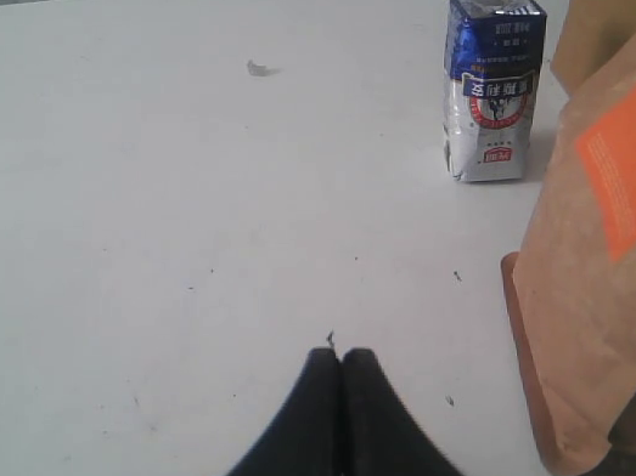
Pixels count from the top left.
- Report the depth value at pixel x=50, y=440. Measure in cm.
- Its depth is about 25.5 cm.
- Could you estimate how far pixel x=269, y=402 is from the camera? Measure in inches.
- 10.2 in from the camera.
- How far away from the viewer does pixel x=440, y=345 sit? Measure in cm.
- 27.5 cm or so.
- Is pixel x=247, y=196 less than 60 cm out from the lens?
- yes
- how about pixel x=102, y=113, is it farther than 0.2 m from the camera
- yes
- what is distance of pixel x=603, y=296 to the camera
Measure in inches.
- The depth is 7.5 in.
